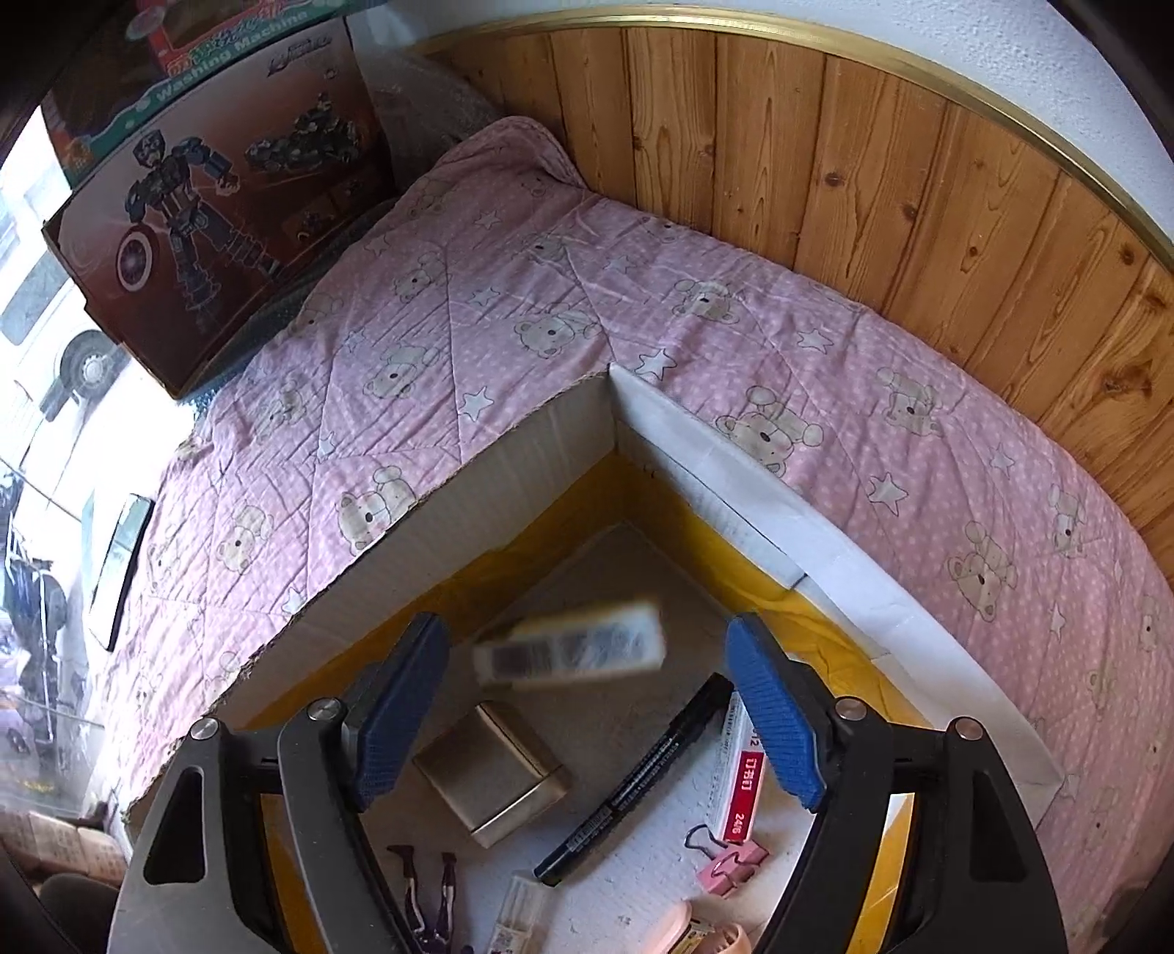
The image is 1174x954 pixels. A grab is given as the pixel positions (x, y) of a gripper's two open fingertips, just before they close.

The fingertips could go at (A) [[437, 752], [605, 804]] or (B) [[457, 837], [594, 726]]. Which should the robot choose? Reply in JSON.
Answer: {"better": "B", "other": "blocked"}

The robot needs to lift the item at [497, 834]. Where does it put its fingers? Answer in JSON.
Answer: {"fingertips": [[469, 840], [569, 713]]}

